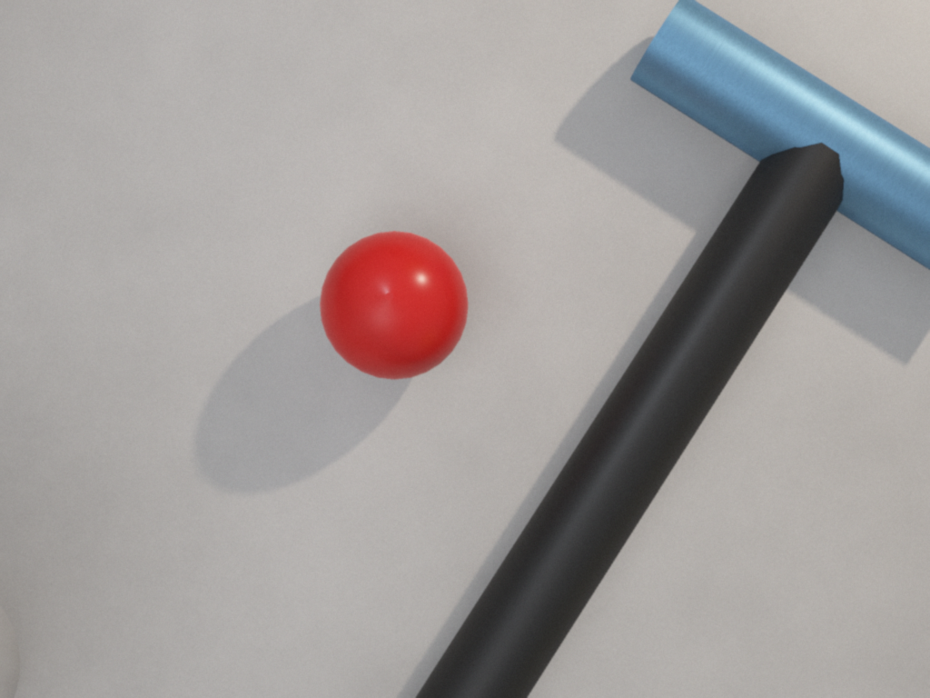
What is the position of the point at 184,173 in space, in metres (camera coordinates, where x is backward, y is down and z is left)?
(-0.317, -0.051, 0.081)

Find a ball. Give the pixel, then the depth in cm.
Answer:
[394,304], 27.5 cm

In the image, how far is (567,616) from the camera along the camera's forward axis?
286 millimetres

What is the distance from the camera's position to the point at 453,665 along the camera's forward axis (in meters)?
0.286

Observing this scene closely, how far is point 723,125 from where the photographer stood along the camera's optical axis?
0.985 ft

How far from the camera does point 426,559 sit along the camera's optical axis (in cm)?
30.9

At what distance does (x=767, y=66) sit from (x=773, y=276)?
56mm

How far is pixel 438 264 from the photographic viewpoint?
282 millimetres

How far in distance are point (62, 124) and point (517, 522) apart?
17.3 cm

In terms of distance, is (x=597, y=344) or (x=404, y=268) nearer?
(x=404, y=268)

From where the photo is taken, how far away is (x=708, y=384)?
0.289 metres

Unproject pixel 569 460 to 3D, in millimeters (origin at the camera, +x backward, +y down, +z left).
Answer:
(-296, 30, -28)

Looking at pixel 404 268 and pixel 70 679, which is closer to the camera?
pixel 404 268

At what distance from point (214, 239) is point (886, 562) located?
0.211 meters

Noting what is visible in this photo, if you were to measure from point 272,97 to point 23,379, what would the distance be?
10.7cm

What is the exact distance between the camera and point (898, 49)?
1.048 feet

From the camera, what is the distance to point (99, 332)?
314 millimetres

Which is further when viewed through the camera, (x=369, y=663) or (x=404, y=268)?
(x=369, y=663)
